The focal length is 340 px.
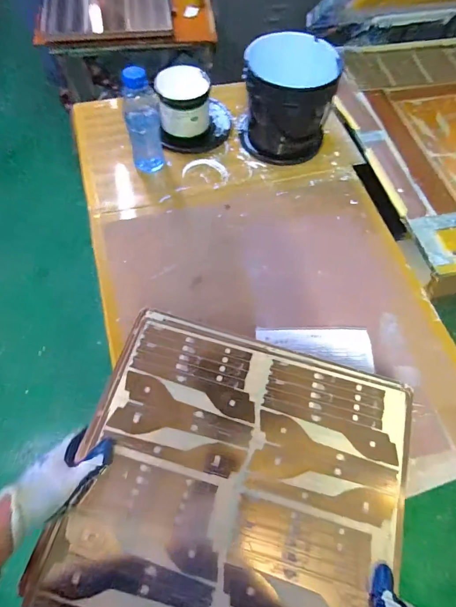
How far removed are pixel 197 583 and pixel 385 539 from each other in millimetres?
251

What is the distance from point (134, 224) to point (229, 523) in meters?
0.543

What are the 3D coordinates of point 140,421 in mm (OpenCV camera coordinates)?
(-128, 174, 505)

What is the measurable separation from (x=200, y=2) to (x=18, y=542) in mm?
1892

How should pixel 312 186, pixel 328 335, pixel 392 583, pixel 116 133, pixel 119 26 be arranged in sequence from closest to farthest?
pixel 392 583 < pixel 328 335 < pixel 312 186 < pixel 116 133 < pixel 119 26

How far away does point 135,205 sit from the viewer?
2.582 feet

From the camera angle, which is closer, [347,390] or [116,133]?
[347,390]

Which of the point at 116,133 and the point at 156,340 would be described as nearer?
the point at 156,340

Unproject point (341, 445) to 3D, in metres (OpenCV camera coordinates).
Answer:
(0.165, 0.207, 0.499)

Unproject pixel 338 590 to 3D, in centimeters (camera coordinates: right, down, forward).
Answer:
(14.0, 36.1, 43.2)

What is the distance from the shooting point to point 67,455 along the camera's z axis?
47.9cm

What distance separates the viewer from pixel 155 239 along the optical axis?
700 mm

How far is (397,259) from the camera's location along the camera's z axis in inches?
28.62

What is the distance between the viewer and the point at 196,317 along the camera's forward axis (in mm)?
703

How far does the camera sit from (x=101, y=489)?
0.467m

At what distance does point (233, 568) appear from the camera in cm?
43.9

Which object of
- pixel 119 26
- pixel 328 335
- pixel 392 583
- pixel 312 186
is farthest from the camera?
pixel 119 26

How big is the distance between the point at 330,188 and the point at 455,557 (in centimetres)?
136.4

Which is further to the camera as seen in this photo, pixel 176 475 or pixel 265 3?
pixel 265 3

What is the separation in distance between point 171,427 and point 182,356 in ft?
0.351

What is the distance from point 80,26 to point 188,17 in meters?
0.451

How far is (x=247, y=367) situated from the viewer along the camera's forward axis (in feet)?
1.786

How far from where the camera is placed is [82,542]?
1.430ft
